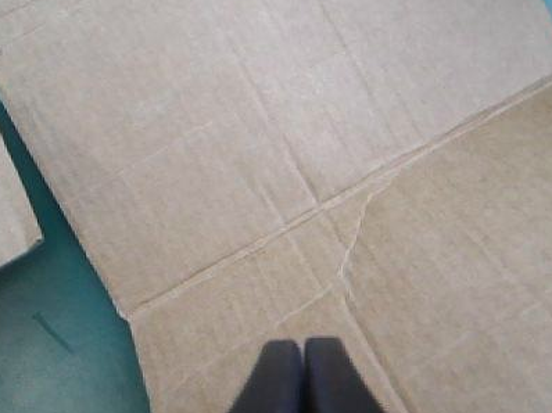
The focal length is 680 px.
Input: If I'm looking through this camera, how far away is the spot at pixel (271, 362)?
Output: It's about 105 millimetres away.
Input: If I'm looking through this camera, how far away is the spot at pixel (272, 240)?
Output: It's about 240 millimetres away.
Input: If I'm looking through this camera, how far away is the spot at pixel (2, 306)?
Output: It's about 242 millimetres away.
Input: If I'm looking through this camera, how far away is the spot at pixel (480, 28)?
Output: It's about 239 millimetres away.
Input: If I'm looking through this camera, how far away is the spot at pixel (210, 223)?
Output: It's about 240 millimetres away.
